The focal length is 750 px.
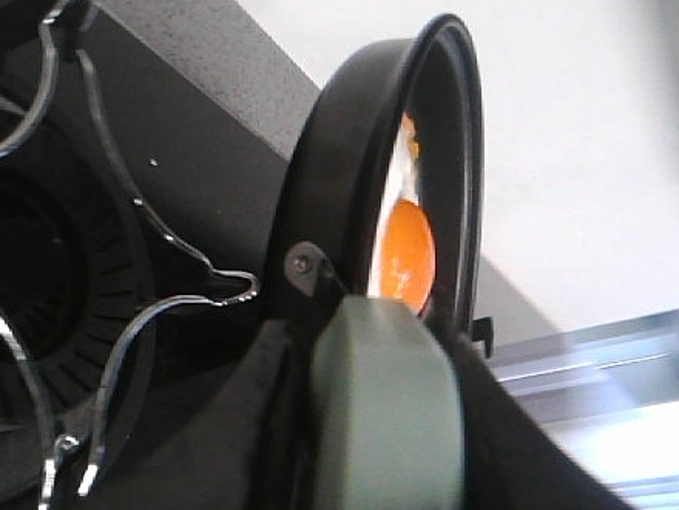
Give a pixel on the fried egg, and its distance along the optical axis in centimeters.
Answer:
[403,244], 24.4 centimeters

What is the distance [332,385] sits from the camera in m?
0.10

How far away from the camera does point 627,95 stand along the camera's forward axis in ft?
2.07

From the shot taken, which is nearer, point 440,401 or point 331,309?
point 440,401

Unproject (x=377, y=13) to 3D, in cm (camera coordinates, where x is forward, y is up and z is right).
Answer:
(53.2, 17.3, 2.7)

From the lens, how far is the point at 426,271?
10.12 inches

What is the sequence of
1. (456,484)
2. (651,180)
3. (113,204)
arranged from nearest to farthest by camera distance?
(456,484)
(113,204)
(651,180)

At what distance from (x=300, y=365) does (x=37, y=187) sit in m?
0.21

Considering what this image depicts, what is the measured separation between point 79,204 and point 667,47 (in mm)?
474

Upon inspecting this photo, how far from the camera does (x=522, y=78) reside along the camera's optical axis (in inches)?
23.83

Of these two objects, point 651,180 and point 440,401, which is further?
point 651,180

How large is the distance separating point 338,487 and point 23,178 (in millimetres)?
228

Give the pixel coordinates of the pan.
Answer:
[391,167]

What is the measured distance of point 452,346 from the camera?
0.11 meters

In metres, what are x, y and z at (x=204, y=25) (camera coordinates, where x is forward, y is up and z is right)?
(0.483, 0.147, -0.087)

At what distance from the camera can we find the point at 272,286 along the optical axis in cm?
16.2

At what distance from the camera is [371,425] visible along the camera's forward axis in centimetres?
9.0

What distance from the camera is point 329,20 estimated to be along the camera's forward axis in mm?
540
